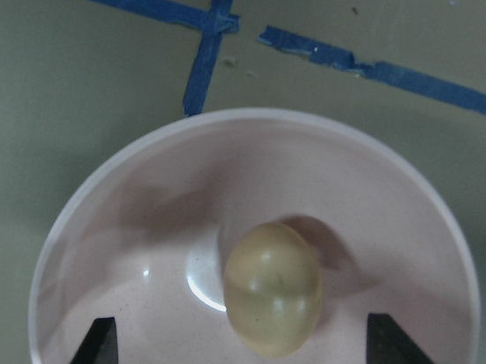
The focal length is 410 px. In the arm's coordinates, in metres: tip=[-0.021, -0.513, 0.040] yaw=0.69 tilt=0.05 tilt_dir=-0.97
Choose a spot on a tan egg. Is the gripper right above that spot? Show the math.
Tan egg: at (272, 286)
Where the gripper would land: (237, 317)
Error right in the picture ~ 0.014 m
Error up in the picture ~ 0.015 m
Picture right, in the arm's axes = (cos(yaw), sin(yaw)) = (cos(0.69), sin(0.69)) = (0.771, 0.637)
Picture up, in the arm's axes = (-sin(yaw), cos(yaw)) = (-0.637, 0.771)
Move = error right * picture right + error up * picture up = 0.014 * (0.771, 0.637) + 0.015 * (-0.637, 0.771) = (0.001, 0.020) m
Target = tip + move = (-0.021, -0.513) + (0.001, 0.020) = (-0.020, -0.493) m
Length of the move = sqrt(0.001**2 + 0.020**2) = 0.02002 m
Lined up (within 0.02 m)? 0.02002 >= 0.02, so no
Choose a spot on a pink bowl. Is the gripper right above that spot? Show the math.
Pink bowl: at (98, 232)
Where the gripper would land: (237, 317)
Error right in the picture ~ -0.055 m
Error up in the picture ~ 0.037 m
Picture right, in the arm's axes = (cos(yaw), sin(yaw)) = (cos(0.69), sin(0.69)) = (0.771, 0.637)
Picture up, in the arm's axes = (-sin(yaw), cos(yaw)) = (-0.637, 0.771)
Move = error right * picture right + error up * picture up = -0.055 * (0.771, 0.637) + 0.037 * (-0.637, 0.771) = (-0.066, -0.007) m
Target = tip + move = (-0.021, -0.513) + (-0.066, -0.007) = (-0.087, -0.520) m
Length of the move = sqrt((-0.066)**2 + (-0.007)**2) = 0.066 m
Lined up (within 0.02 m)? 0.066 >= 0.02, so no
